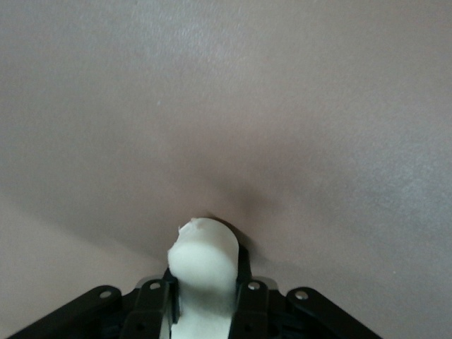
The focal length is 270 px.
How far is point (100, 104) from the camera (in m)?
0.148
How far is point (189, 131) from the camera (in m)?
0.146
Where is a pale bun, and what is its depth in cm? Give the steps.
Pixel: (205, 254)
Opposite edges: (176, 278), (236, 278)
Span in the image = 236 − 176 = 60 px
True span ≈ 2.8 cm
Distance = focal length × true span / span in the image = 270 × 2.8 / 60 = 12.6 cm
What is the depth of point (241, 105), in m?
0.140
